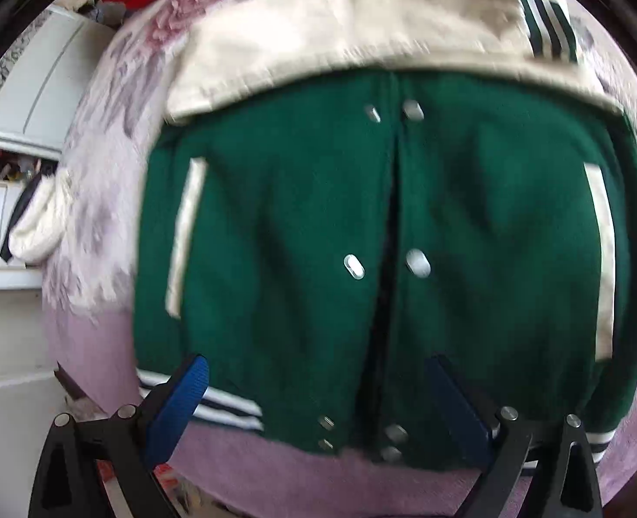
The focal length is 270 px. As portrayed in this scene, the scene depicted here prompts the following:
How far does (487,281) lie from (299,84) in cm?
22.4

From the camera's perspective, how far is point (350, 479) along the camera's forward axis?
0.709 feet

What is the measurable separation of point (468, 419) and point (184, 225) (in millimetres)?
261

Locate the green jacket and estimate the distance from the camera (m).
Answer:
(400, 243), 0.176 m

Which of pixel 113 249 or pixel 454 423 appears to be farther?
pixel 113 249

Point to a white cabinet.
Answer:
(39, 91)

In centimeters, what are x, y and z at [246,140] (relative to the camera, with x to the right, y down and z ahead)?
(-6.5, -10.9, 22.1)

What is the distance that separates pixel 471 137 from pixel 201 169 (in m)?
0.240

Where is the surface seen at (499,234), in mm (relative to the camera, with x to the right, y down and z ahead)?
(126, -19, 155)

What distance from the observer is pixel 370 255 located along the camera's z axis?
0.583ft

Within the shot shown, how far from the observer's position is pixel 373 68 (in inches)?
7.25

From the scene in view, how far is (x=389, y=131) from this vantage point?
0.177 meters

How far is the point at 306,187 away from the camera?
193 mm

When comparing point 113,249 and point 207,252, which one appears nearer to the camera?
point 207,252

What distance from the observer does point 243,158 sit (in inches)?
8.66

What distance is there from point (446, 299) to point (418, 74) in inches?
7.20

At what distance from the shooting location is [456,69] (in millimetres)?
160

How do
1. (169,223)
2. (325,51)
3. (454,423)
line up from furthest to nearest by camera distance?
(169,223) → (325,51) → (454,423)

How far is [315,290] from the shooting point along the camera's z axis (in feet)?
0.611
